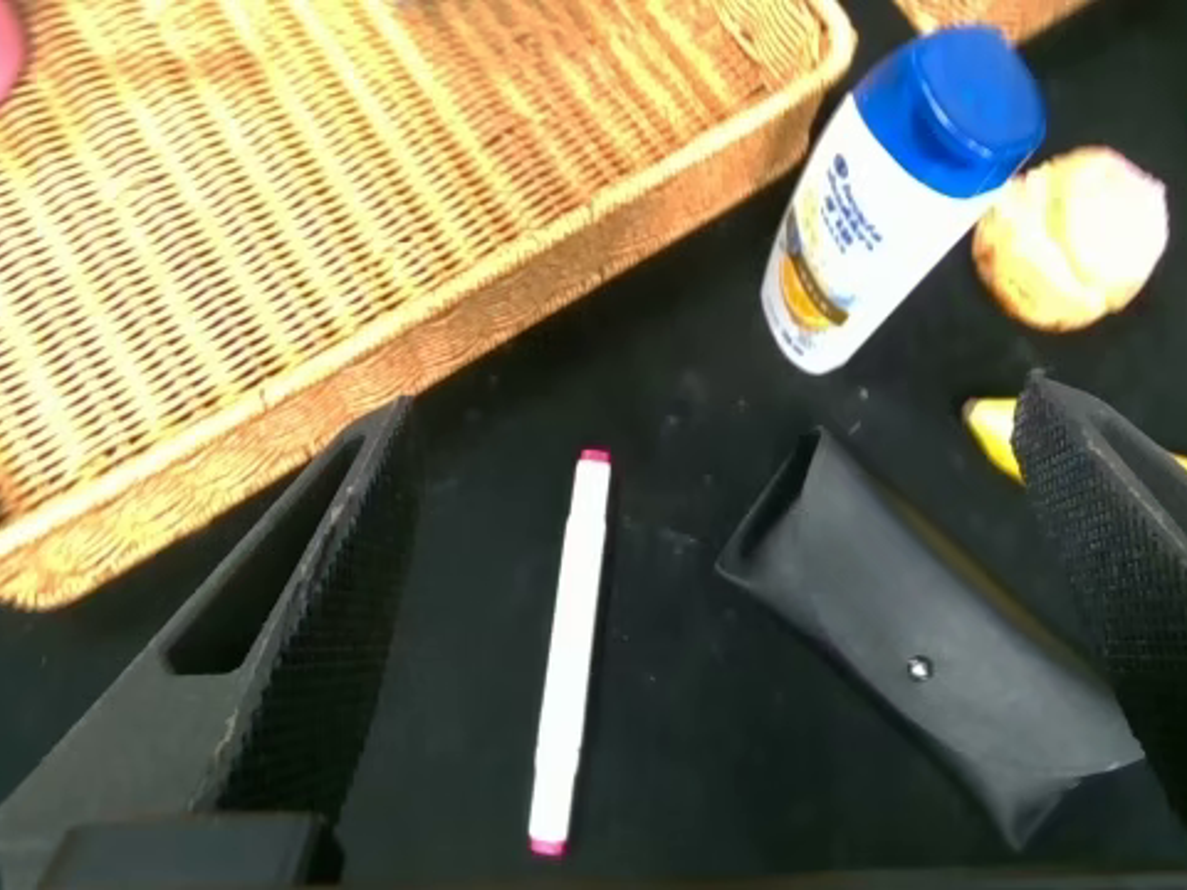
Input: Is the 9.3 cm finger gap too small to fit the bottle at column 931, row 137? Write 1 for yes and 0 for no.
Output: 0
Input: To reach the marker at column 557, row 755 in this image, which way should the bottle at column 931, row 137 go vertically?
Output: down
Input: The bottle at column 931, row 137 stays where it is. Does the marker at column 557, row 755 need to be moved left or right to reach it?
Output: right
